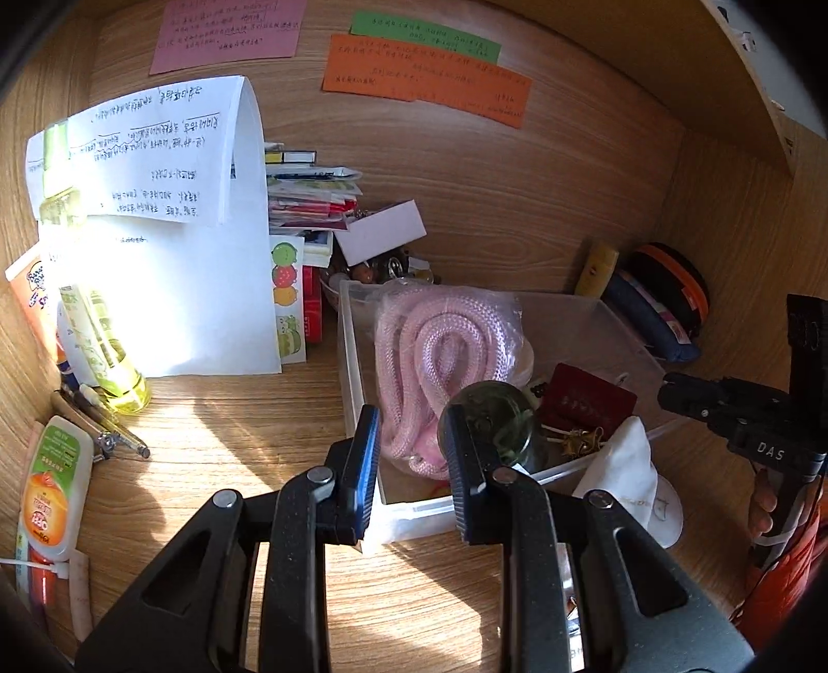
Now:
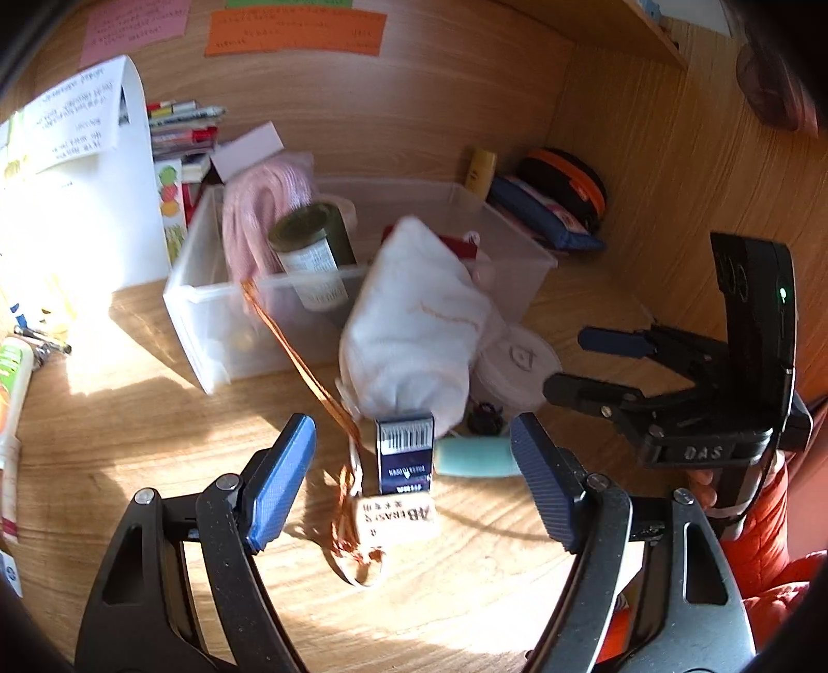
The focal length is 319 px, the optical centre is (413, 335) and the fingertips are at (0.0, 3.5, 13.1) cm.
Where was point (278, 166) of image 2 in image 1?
[479, 315]
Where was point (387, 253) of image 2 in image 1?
[613, 458]
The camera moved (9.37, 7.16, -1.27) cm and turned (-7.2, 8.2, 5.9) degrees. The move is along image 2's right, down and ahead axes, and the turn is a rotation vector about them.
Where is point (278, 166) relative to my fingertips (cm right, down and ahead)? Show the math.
Same point in image 1: (479, 315)
Lens distortion: too large to triangulate
Depth ≈ 17.0 cm
Right of the camera ≈ -8.6 cm
Down from the camera ≈ -10.7 cm
Offset = (right, down, depth) − fingertips = (-8.6, -10.7, 17.0) − (0.0, 3.5, 13.1) = (-8.6, -14.2, 3.9) cm
Between the fingers? no
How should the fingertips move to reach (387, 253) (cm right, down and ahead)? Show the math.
Same point in image 1: (613, 458)
Lens distortion: too large to triangulate
Depth ≈ 15.0 cm
Right of the camera = (x − centre x) × depth ÷ focal length = (387 − 413) × 15.0 ÷ 319 = -1.2 cm
Down from the camera = (y − centre y) × depth ÷ focal length = (253 − 335) × 15.0 ÷ 319 = -3.9 cm
Offset = (right, down, depth) − fingertips = (-1.2, -3.9, 15.0) − (0.0, 3.5, 13.1) = (-1.2, -7.4, 1.9) cm
Between the fingers? no
